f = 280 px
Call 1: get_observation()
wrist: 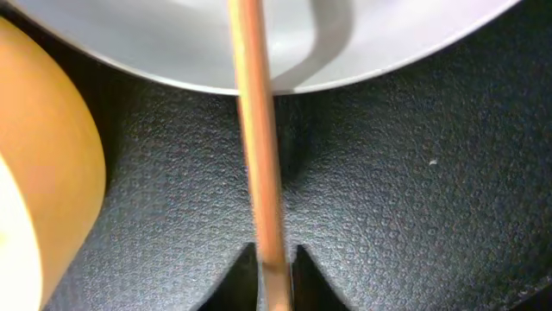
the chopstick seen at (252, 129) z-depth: 0.08 metres
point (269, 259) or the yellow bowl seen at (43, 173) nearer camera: the yellow bowl seen at (43, 173)
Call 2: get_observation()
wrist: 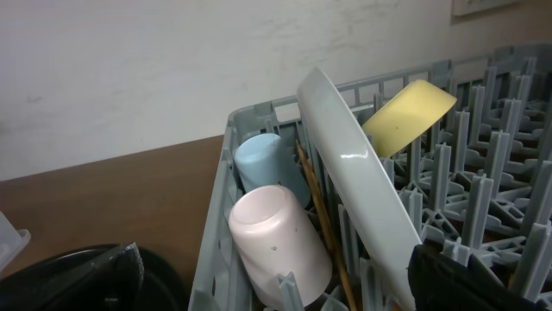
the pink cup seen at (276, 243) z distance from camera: 0.21 metres
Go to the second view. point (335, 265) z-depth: 0.26 metres
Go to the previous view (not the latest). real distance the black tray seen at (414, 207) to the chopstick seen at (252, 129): 0.07 metres
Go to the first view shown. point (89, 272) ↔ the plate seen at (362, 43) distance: 0.15 metres
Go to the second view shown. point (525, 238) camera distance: 0.24 metres
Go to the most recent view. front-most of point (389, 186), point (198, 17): point (389, 186)
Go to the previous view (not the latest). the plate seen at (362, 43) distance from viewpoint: 0.08 metres
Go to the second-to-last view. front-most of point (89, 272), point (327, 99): point (327, 99)
